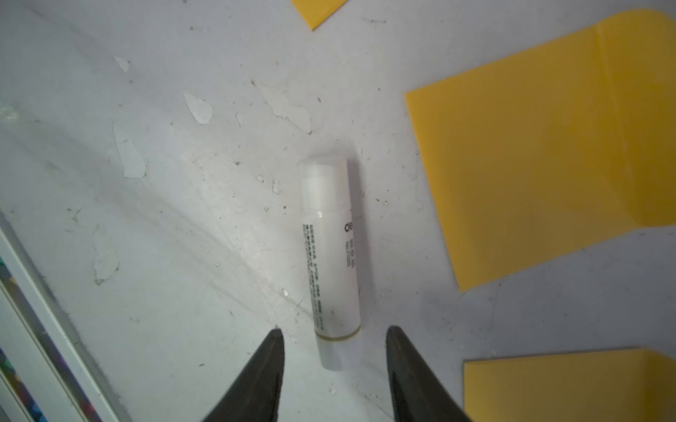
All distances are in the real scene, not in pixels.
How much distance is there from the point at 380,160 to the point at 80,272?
18.2cm

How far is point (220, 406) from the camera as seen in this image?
0.06 meters

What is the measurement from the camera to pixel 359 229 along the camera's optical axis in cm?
13.6

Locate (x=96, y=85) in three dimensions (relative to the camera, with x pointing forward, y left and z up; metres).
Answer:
(0.128, 0.129, 0.061)

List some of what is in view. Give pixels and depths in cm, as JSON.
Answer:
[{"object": "small white plastic glue stick", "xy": [329, 256], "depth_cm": 11.8}]

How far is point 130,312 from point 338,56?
18.1 centimetres

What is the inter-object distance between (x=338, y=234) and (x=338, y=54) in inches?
3.53

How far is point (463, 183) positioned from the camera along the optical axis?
0.13 m

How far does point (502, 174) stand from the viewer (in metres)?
0.13

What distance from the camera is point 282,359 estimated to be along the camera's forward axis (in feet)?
0.31

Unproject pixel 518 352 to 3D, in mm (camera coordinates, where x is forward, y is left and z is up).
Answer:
(142, -111, -82)

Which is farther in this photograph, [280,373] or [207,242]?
[207,242]

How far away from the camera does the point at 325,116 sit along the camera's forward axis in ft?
0.43

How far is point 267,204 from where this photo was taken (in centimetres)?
13.4

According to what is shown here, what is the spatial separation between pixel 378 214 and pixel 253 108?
0.09 metres

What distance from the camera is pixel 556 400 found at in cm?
14.5

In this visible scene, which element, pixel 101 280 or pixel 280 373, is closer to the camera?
pixel 280 373
